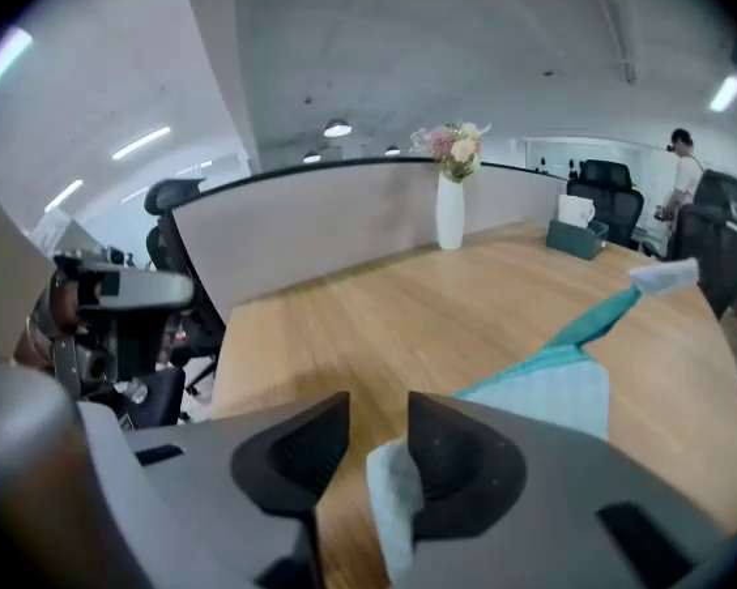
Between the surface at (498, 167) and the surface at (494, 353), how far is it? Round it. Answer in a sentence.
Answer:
My estimate is 74 cm.
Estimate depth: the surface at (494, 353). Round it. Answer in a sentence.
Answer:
It's 19 cm away.
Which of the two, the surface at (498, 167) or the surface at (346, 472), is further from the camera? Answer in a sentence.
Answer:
It would be the surface at (498, 167).
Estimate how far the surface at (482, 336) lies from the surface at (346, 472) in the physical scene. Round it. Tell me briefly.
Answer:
About 21 cm apart.
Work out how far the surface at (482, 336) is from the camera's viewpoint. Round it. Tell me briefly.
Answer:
Estimated at 22 cm.
